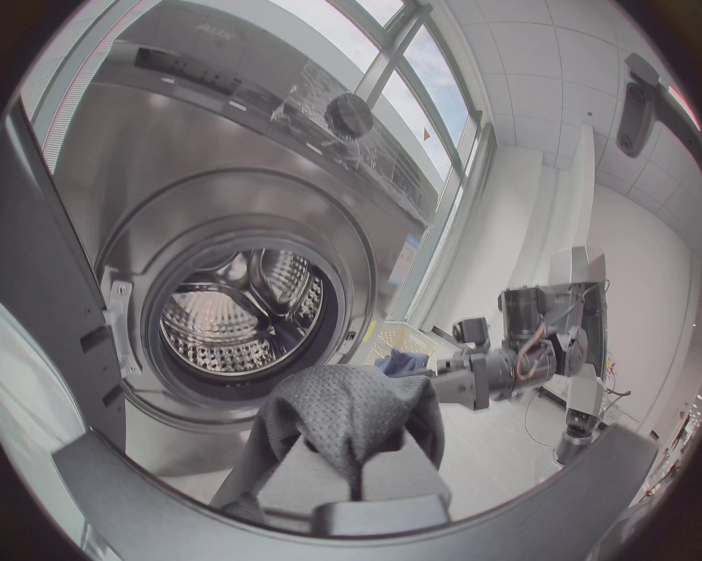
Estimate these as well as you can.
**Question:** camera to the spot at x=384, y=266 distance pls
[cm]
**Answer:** 37.9 centimeters

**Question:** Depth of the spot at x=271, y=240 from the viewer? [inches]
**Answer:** 8.6 inches

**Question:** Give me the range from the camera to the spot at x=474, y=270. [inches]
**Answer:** 80.8 inches

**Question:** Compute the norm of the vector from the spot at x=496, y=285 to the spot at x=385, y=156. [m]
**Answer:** 2.335 meters

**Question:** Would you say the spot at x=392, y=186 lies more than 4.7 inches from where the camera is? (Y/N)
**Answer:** Y

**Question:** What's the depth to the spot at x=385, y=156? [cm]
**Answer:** 26.4 centimeters

